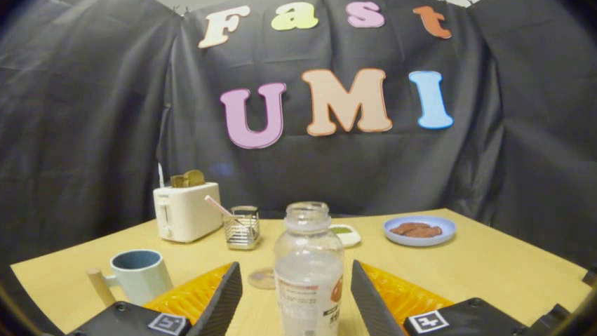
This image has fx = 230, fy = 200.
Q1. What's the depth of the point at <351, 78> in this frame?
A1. 0.854 m

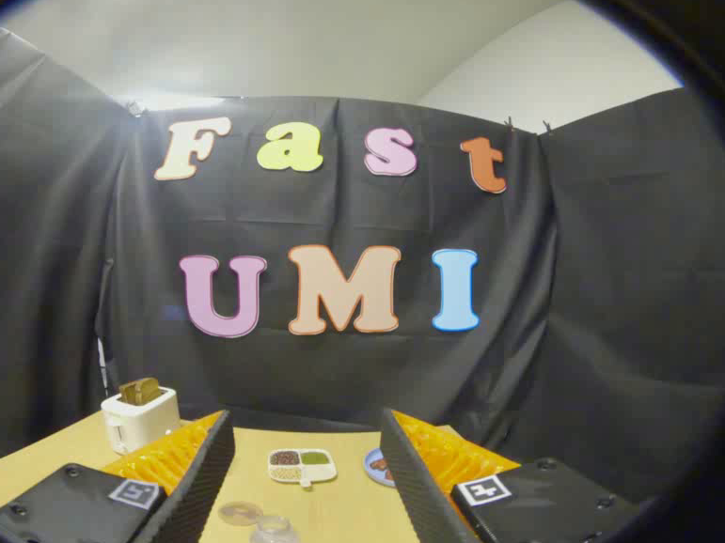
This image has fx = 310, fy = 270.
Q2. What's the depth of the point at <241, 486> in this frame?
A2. 0.438 m

